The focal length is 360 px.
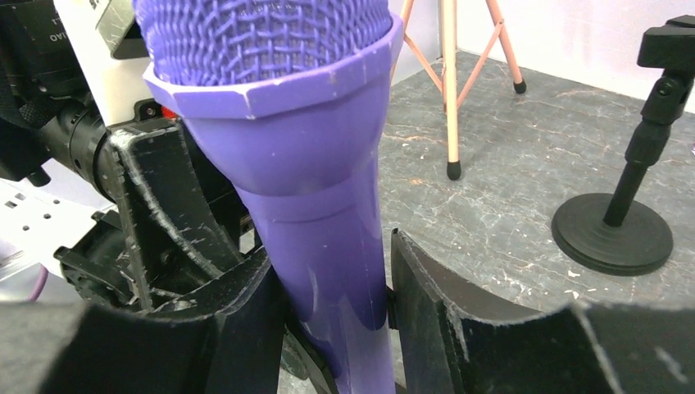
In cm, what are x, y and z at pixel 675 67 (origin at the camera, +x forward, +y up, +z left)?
(25.8, 9.6, -24.2)

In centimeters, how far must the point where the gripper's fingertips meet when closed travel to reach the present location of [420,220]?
33.6

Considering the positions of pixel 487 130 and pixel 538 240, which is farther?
pixel 487 130

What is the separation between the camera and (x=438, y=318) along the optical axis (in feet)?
0.246

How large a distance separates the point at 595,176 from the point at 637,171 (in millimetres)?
147

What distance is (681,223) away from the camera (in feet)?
1.266

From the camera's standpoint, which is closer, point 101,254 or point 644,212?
point 101,254

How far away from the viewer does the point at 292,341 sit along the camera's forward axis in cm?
12.2

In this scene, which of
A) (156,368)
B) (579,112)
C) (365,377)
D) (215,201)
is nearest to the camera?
(156,368)

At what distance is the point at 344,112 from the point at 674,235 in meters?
0.475

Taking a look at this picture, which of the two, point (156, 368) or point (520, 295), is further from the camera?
point (520, 295)

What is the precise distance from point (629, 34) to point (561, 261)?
16.35 inches

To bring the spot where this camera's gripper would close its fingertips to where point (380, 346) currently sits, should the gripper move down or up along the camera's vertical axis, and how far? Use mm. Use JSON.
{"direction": "down", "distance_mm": 34}

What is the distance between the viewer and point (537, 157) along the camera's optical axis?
0.507m

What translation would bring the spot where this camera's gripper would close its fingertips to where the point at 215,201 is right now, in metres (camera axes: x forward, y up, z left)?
(0.027, 0.015, 0.063)

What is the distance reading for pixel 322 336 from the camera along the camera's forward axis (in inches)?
4.34

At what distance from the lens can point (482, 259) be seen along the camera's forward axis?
16.01 inches

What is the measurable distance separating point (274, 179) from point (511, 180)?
0.482m

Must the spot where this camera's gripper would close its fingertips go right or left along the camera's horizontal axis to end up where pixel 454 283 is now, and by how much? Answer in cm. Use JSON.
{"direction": "right", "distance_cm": 2.9}

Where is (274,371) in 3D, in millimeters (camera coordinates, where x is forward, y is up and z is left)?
(106, -52, 22)

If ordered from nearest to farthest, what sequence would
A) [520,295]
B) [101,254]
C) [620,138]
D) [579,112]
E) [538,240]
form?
[101,254], [520,295], [538,240], [620,138], [579,112]

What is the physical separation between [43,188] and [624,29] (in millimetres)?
799

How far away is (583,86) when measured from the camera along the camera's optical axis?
1.993 feet

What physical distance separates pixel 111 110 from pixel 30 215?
0.945 feet

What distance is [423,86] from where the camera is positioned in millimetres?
727

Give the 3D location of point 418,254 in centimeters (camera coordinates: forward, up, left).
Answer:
(11.3, -1.8, -2.3)

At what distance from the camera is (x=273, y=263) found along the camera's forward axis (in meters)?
0.100
